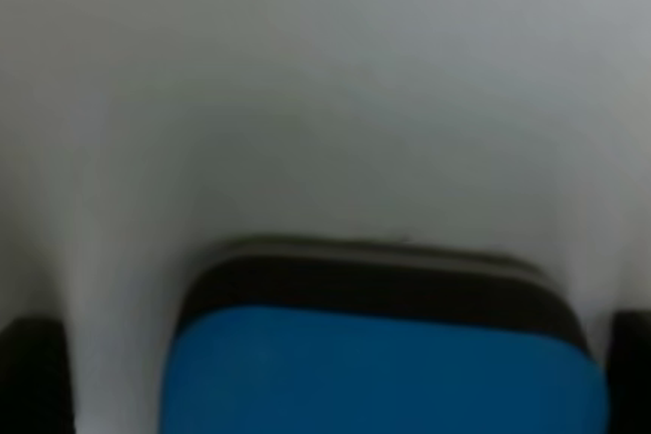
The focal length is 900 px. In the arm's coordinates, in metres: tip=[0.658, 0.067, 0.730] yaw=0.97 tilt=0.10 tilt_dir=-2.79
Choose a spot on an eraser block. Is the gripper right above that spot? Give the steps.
Eraser block: at (378, 388)
Going straight down, the gripper lands at: (332, 347)
Offset right in the image ~ 0.006 m
Offset up in the image ~ 0.010 m, ignoring height (the point only appears below the landing spot because of the viewpoint)
Image right, in the arm's axes = (cos(yaw), sin(yaw)) = (cos(0.97), sin(0.97)) = (0.565, 0.825)
Image up, in the arm's axes = (-sin(yaw), cos(yaw)) = (-0.825, 0.565)
Move = offset right * image right + offset up * image up = 0.006 * (0.565, 0.825) + 0.010 * (-0.825, 0.565) = (-0.005, 0.011) m
New position = tip + move = (0.658, 0.067) + (-0.005, 0.011) = (0.653, 0.078) m
Distance to move = sqrt((-0.005)**2 + 0.011**2) = 0.012 m
Lined up (within 0.02 m)? 0.012 < 0.02, so yes
